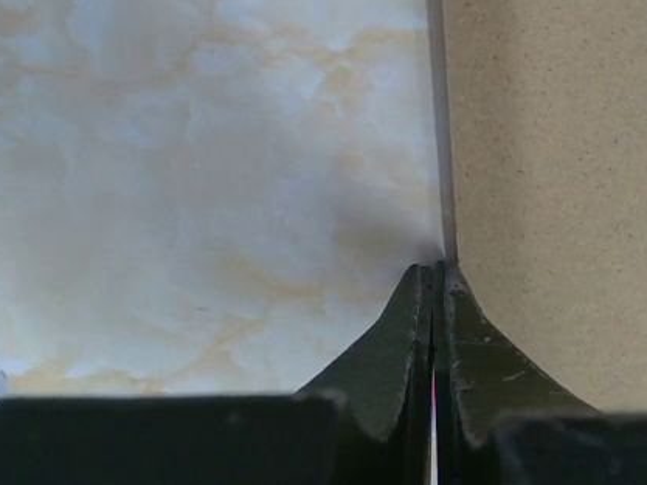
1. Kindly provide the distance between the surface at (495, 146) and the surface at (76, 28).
0.084 meters
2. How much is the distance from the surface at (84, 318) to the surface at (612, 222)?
0.122 meters
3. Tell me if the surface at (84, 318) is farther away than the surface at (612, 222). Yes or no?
yes
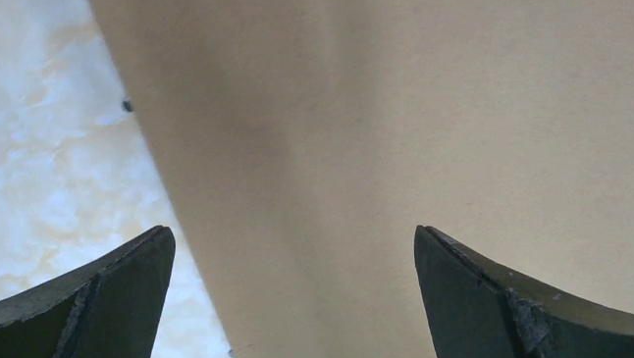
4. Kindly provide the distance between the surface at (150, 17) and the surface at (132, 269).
0.136 meters
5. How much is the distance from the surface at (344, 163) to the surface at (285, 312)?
0.108 meters
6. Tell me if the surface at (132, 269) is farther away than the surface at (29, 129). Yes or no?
no
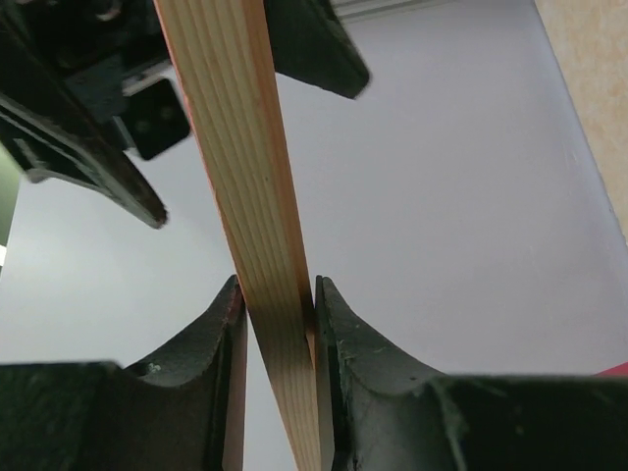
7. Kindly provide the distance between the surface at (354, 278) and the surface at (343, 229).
0.075 meters
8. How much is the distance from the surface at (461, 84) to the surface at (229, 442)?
0.695 meters
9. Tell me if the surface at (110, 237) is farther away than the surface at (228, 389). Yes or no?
yes
